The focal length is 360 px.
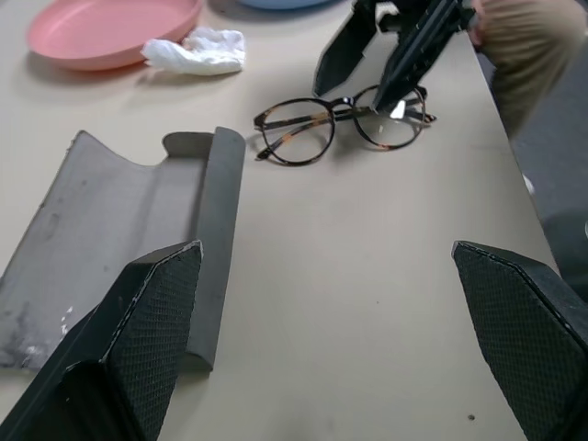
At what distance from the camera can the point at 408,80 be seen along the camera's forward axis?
213 mm

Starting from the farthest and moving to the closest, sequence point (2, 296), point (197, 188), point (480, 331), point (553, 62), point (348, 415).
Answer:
1. point (553, 62)
2. point (197, 188)
3. point (2, 296)
4. point (348, 415)
5. point (480, 331)

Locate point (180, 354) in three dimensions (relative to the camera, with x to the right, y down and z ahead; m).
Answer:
(-0.026, 0.031, 0.083)

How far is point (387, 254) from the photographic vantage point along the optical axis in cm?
20.8

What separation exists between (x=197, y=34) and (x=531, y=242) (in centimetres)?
34.0

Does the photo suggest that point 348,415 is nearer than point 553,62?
Yes

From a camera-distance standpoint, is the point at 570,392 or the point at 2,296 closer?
the point at 570,392

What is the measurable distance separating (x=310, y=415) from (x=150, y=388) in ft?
0.382

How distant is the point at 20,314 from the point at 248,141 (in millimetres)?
182

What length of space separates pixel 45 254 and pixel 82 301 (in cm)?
3.4

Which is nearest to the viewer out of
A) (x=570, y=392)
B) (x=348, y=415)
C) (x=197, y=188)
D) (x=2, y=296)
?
(x=570, y=392)

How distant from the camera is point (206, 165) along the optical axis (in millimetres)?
270

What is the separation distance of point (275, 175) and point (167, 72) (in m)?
0.193

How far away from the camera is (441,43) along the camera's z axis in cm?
20.8

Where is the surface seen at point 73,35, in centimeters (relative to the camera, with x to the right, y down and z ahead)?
(-26.2, -22.0, 42.1)

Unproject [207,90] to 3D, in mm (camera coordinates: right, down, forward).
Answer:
(-80, -120, 332)

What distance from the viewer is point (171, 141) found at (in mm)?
260

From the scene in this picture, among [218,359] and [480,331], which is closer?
[480,331]

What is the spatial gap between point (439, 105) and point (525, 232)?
0.123 m

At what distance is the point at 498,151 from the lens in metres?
0.245

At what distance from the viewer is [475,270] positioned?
9.1cm

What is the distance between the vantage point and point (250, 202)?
24.6 cm

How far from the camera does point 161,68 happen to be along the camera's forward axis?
33.7cm
